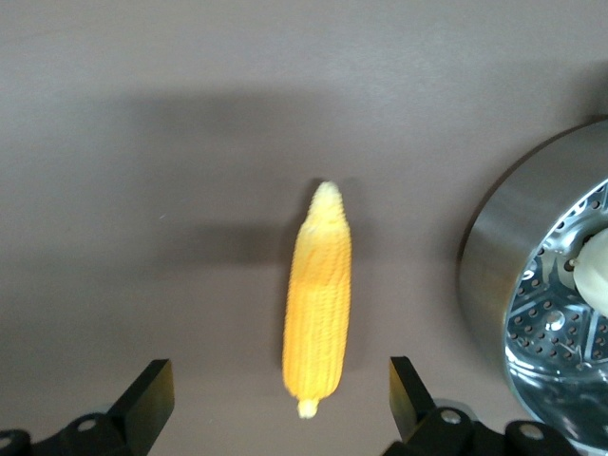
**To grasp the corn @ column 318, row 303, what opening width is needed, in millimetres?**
Something like 48 millimetres.

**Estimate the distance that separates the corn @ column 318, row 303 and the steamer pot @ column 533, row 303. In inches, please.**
Best guess: 7.1 inches.

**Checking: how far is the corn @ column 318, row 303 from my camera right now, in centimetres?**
Roughly 26.4 centimetres from the viewpoint.

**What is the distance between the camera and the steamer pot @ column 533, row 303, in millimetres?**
Looks like 298 millimetres.

